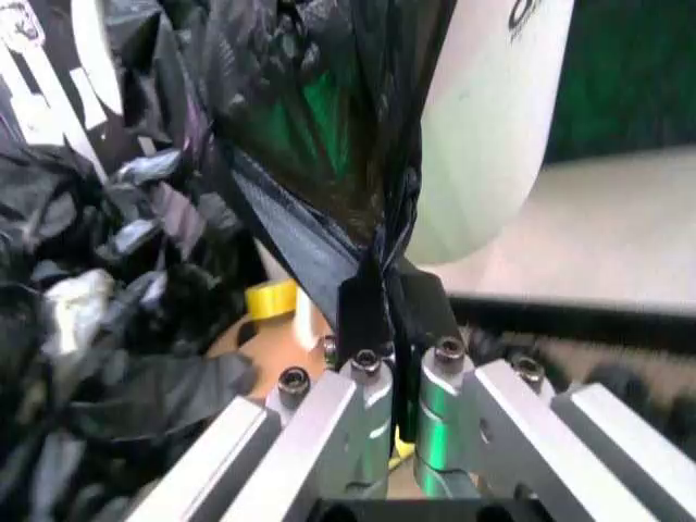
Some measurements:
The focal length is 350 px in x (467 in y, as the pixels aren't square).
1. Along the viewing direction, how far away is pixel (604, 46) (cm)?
33.7 cm
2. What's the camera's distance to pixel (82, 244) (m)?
0.713 m
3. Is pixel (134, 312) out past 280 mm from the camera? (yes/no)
yes
